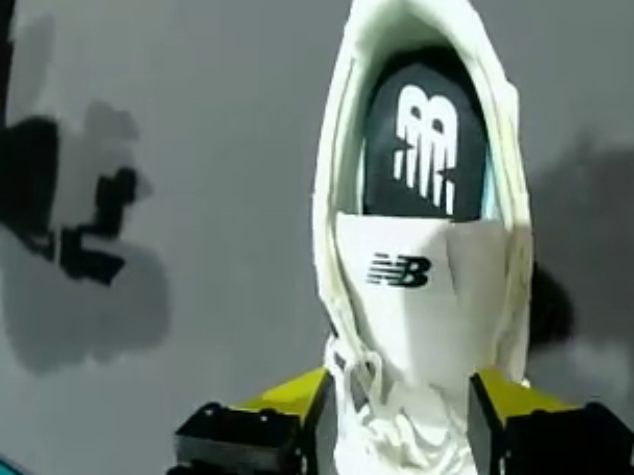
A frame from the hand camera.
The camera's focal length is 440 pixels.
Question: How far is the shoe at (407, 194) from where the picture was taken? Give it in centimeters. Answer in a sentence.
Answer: The shoe at (407, 194) sits 19.6cm from the camera.

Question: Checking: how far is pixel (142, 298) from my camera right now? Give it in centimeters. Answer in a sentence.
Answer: Along the camera's viewing axis, pixel (142, 298) is 30.4cm out.

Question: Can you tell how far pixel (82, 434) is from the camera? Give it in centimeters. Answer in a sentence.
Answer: In this image, the depth of pixel (82, 434) is roughly 33.3cm.

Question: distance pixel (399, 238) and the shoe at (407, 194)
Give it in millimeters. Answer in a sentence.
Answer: A string stretched from pixel (399, 238) to the shoe at (407, 194) would measure 44mm.

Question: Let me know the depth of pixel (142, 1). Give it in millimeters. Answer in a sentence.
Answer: Seen from the camera, pixel (142, 1) lies at a depth of 316mm.

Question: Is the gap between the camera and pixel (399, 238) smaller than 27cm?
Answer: yes

